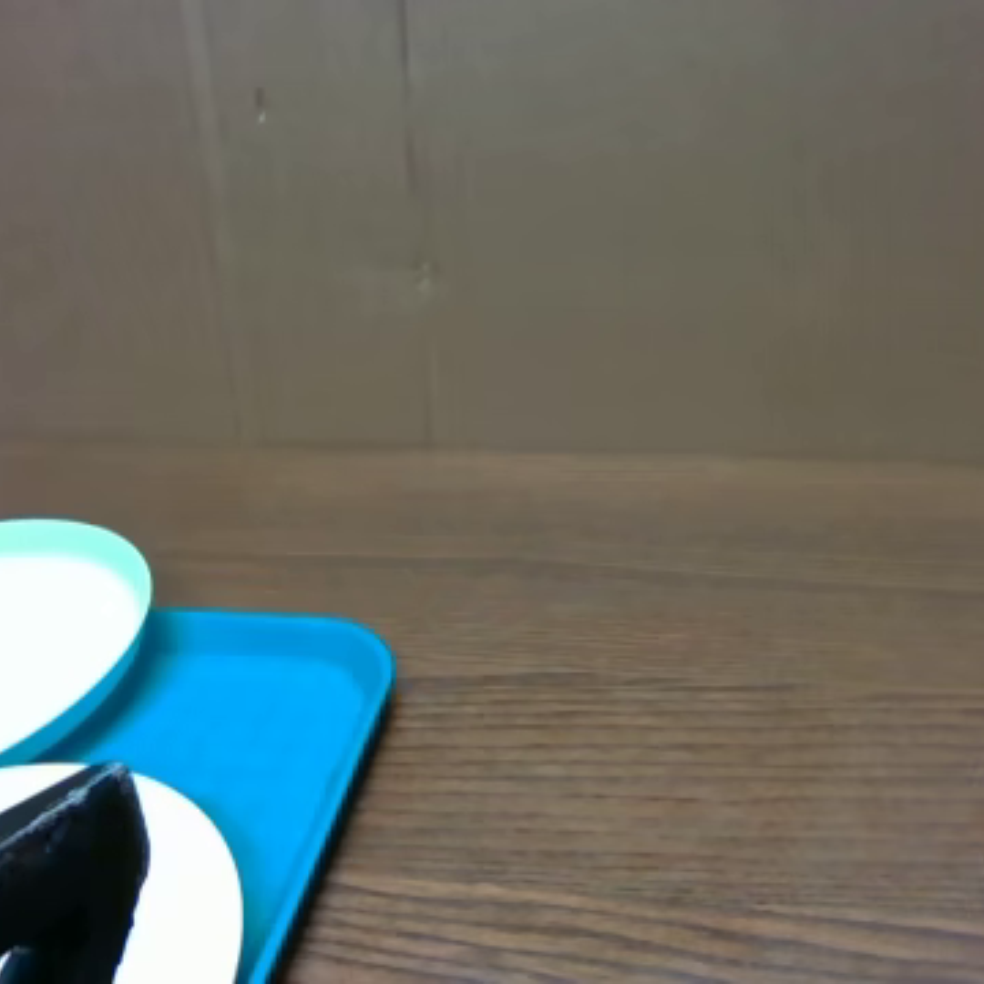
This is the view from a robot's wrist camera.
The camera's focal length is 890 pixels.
Q: Would you say the gripper sits to the left of the white plate @ column 184, row 938?
A: No.
Q: Which horizontal direction should the tray @ column 239, row 714 be moved so that it is in the centre of the image, not off to one side?
A: Right.
Q: Is 110 mm forward too far, in the sense that the gripper's fingertips would go past the tray @ column 239, row 714?
A: No.
